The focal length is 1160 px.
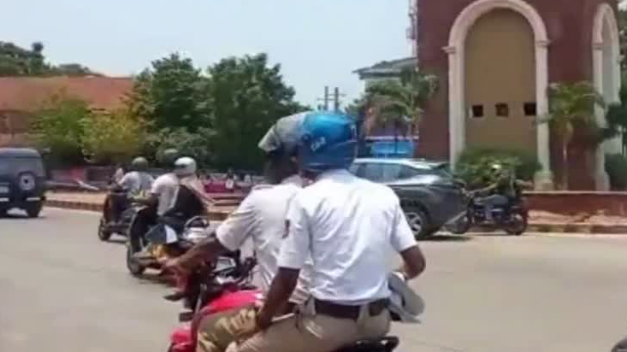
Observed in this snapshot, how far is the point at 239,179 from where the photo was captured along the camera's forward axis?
46101 millimetres

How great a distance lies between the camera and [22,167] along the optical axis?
105ft

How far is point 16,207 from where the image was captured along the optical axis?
106 feet

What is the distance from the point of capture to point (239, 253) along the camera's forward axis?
6.28 meters

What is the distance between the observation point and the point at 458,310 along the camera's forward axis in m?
11.4

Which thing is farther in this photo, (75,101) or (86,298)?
(75,101)

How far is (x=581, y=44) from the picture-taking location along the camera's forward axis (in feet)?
99.3

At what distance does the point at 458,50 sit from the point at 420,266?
90.1 ft

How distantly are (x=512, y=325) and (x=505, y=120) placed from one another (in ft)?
71.6

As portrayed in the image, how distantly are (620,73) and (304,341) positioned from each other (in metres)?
33.0

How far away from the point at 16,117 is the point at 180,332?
2599 inches

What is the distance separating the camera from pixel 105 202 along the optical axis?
22.1 m

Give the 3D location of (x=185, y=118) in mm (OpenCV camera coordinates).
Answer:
(-6064, -2739, 55274)

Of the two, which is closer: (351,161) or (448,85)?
(351,161)

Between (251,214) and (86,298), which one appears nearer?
(251,214)

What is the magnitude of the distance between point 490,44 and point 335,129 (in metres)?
27.7

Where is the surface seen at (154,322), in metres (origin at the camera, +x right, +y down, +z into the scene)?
(-1.45, 1.34, 10.75)

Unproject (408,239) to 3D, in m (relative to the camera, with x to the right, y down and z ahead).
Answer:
(0.37, 0.25, 4.52)

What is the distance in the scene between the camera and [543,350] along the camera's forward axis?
29.2 ft

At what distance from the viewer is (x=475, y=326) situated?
33.7ft

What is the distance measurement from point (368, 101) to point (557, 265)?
1694 cm

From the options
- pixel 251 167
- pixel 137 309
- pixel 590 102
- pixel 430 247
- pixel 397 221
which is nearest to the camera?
pixel 397 221

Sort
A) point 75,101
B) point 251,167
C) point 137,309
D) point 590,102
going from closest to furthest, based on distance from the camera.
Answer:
1. point 137,309
2. point 590,102
3. point 251,167
4. point 75,101
